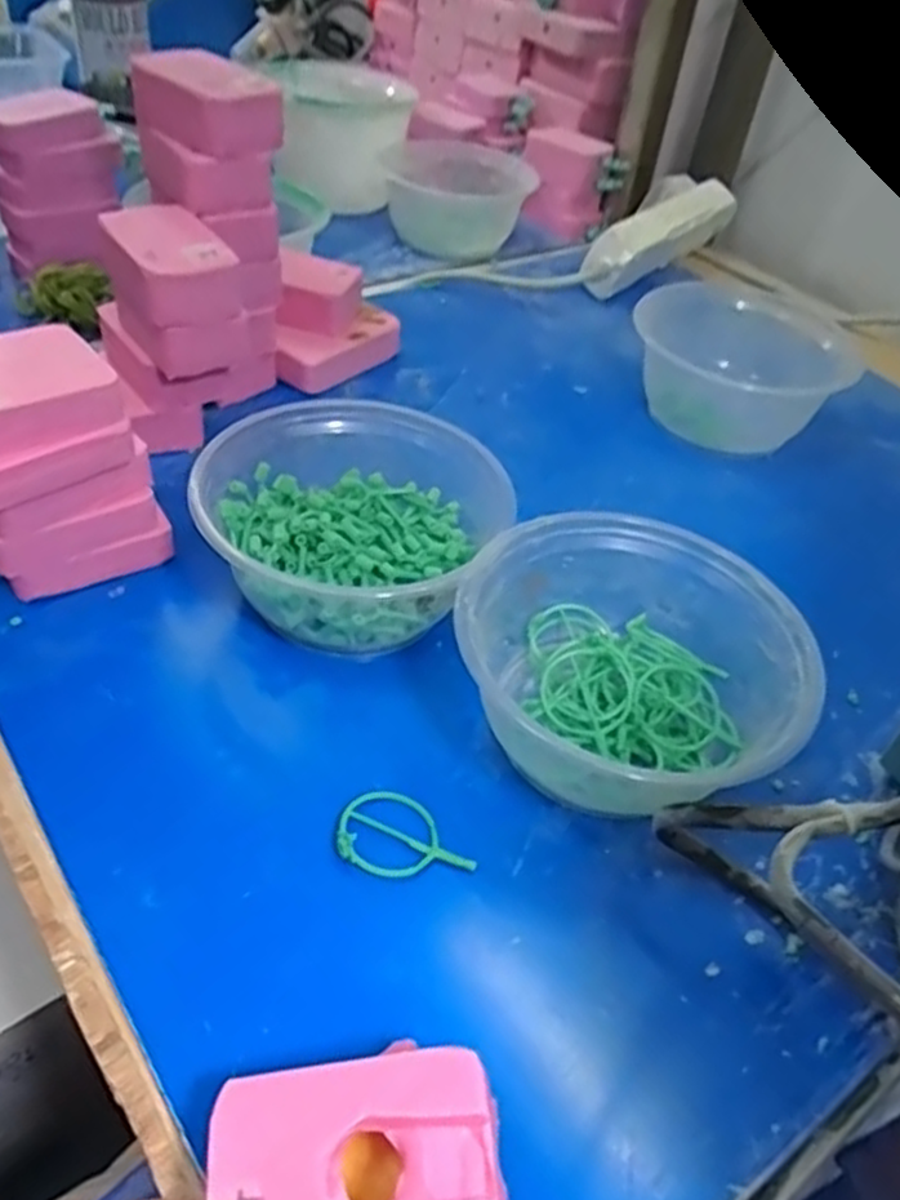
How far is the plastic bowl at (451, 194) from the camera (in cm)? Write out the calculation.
Endpoints: (385, 181), (539, 181)
True size ≈ 13.1 cm
Size in pixels = 539 - 385 = 154 px
Focal length ≈ 860 px
Distance = focal length × true size / size in pixels = 860 × 13.1 / 154 = 73.2 cm
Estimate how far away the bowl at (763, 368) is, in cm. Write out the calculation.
Endpoints: (642, 367), (864, 367)
True size ≈ 14.4 cm
Size in pixels = 864 - 642 = 222 px
Distance = focal length × true size / size in pixels = 860 × 14.4 / 222 = 55.8 cm
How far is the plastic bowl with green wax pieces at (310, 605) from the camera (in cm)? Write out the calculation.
Endpoints: (189, 511), (517, 511)
True size ≈ 15.1 cm
Size in pixels = 517 - 189 = 328 px
Distance = focal length × true size / size in pixels = 860 × 15.1 / 328 = 39.6 cm
